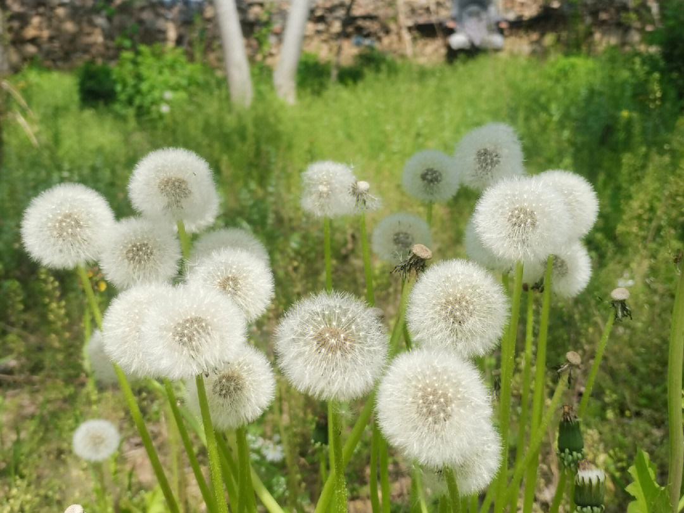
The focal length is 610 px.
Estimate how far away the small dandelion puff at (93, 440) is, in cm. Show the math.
Edge pixels: (72, 440), (119, 440)
Real size ≈ 3.1 cm
Size in pixels = 119 - 72 = 47 px
Depth = focal length · real size / size in pixels = 610 · 3.1 / 47 = 40.2 cm
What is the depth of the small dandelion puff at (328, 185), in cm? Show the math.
Edge pixels: (328, 160), (328, 218)
Real size ≈ 3.7 cm
Size in pixels = 218 - 160 = 58 px
Depth = focal length · real size / size in pixels = 610 · 3.7 / 58 = 38.9 cm
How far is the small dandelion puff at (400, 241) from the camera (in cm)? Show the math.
Edge pixels: (371, 238), (430, 238)
Real size ≈ 3.9 cm
Size in pixels = 430 - 371 = 59 px
Depth = focal length · real size / size in pixels = 610 · 3.9 / 59 = 40.3 cm
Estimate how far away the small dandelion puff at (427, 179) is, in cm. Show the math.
Edge pixels: (402, 176), (459, 176)
Real size ≈ 3.8 cm
Size in pixels = 459 - 402 = 57 px
Depth = focal length · real size / size in pixels = 610 · 3.8 / 57 = 40.7 cm
